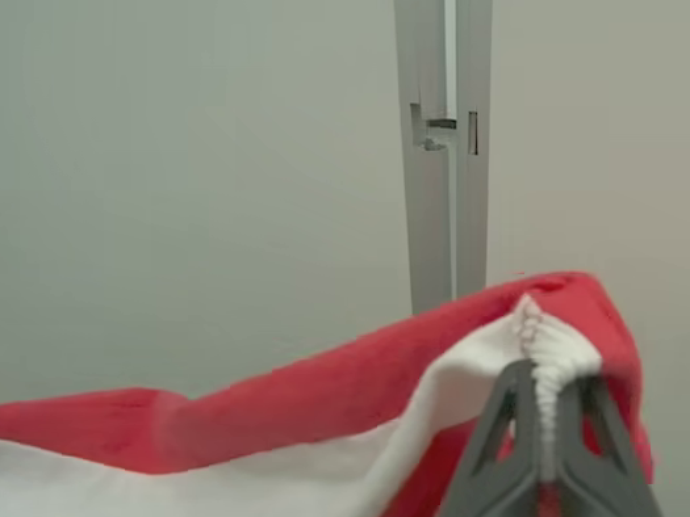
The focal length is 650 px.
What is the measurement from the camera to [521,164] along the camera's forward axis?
0.51m

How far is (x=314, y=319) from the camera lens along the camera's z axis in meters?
0.68

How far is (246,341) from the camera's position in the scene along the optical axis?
734 millimetres

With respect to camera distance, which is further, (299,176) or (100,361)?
(100,361)

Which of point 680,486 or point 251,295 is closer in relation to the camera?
point 680,486

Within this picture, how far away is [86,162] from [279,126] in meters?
0.24

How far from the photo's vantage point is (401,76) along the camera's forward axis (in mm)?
543

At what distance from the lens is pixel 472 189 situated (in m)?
0.54

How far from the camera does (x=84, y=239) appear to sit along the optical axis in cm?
79.4

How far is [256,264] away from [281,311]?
5.3 cm

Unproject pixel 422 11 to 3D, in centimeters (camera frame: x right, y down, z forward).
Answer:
(6.0, -18.9, 51.6)

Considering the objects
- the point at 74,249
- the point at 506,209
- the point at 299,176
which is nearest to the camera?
the point at 506,209

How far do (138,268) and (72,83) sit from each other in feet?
0.62

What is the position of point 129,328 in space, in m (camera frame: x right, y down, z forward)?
(-0.236, 0.083, 0.814)

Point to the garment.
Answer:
(209,471)

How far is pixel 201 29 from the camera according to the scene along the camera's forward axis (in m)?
0.62

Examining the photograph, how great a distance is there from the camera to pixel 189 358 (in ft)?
2.57

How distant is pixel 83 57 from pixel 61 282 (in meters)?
0.27
